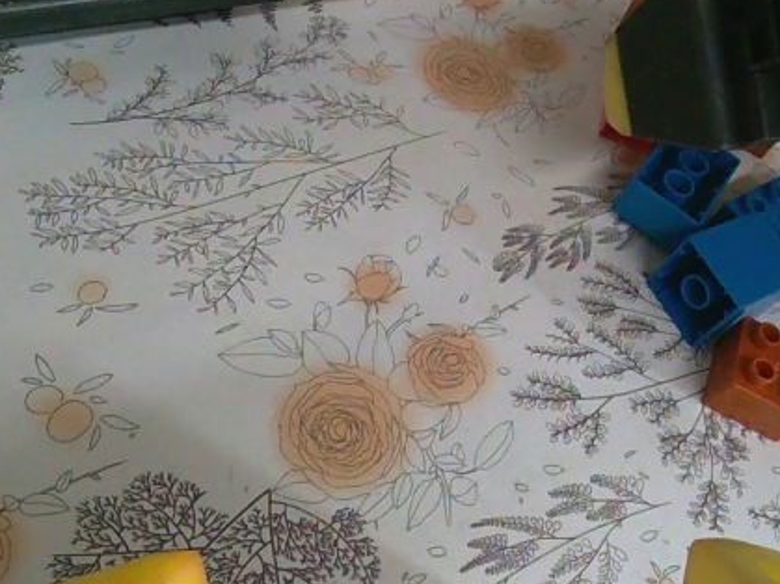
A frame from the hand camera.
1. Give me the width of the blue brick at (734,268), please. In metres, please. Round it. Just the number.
0.05
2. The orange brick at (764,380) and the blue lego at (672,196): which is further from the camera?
blue lego
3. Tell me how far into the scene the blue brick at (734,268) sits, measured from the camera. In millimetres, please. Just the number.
255
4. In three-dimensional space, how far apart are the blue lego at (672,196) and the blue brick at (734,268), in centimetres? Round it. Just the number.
4
